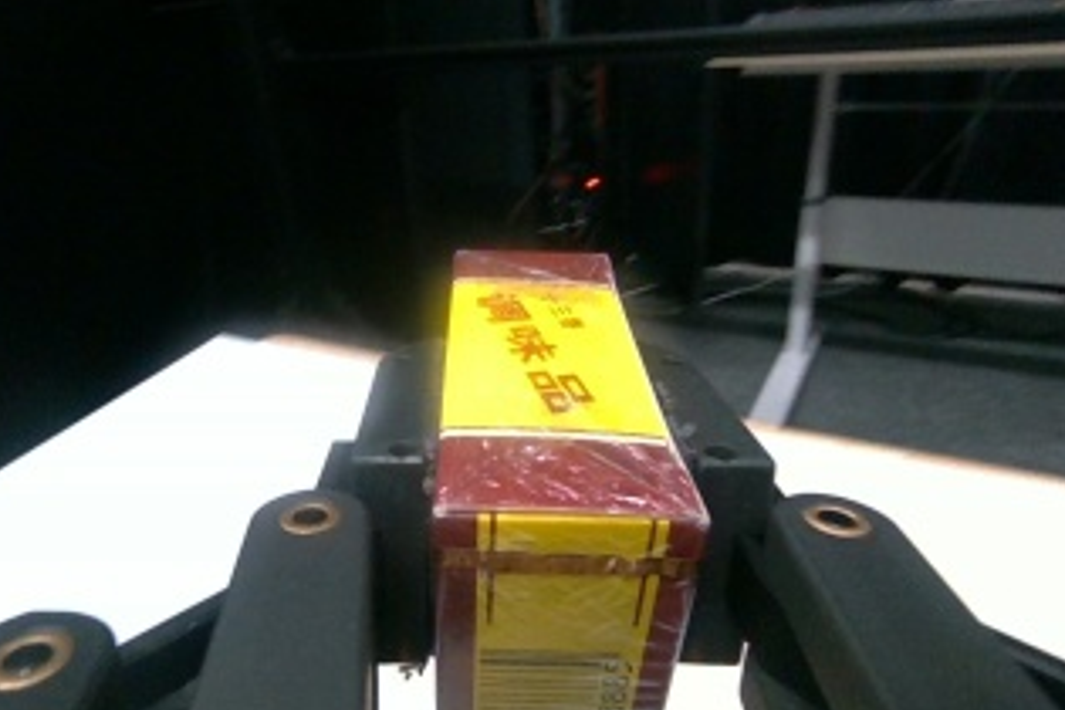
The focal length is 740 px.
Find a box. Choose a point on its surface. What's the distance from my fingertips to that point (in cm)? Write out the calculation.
Where the fingertips would meet: at (513, 414), depth ~ 11.2 cm
Box: at (569, 512), depth ~ 6.5 cm
Forward = object depth - fingertip depth = 6.5 - 11.2 = -4.7 cm
Right of the fingertips ~ 0.1 cm
Down from the fingertips ~ 0.6 cm
Distance = sqrt(forward**2 + right**2 + down**2) = sqrt((-4.7)**2 + 0.1**2 + 0.6**2) = 4.7 cm
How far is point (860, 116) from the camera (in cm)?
162.3
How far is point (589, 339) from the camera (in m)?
0.093
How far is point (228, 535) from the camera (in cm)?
43.7
